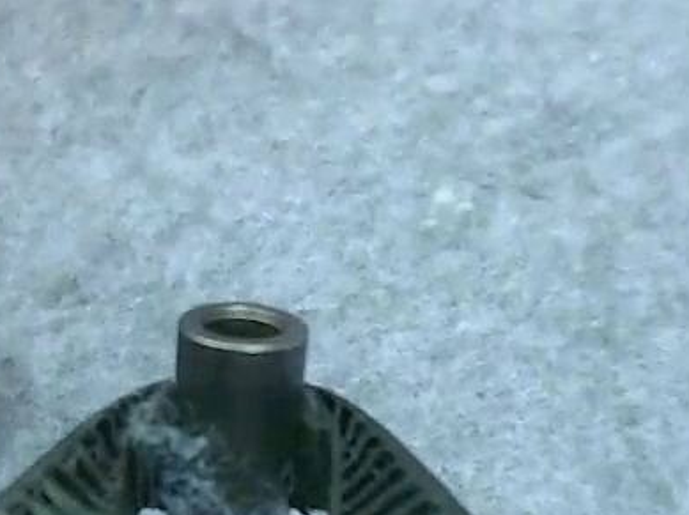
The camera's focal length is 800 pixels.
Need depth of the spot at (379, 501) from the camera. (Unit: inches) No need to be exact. Seen from the camera, the spot at (379, 501) lies at a depth of 4 in.
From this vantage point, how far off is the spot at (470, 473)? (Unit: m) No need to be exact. The estimated depth of the spot at (470, 473) from the camera is 0.17 m.
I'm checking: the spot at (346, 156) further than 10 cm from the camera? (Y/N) Y
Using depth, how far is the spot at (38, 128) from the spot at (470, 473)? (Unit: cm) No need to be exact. The straight-line distance between the spot at (38, 128) and the spot at (470, 473) is 14 cm.
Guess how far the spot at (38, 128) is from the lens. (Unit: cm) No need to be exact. In this image, the depth of the spot at (38, 128) is roughly 21 cm.
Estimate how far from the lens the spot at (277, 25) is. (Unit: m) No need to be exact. Relative to the camera, the spot at (277, 25) sits at a depth of 0.20 m.
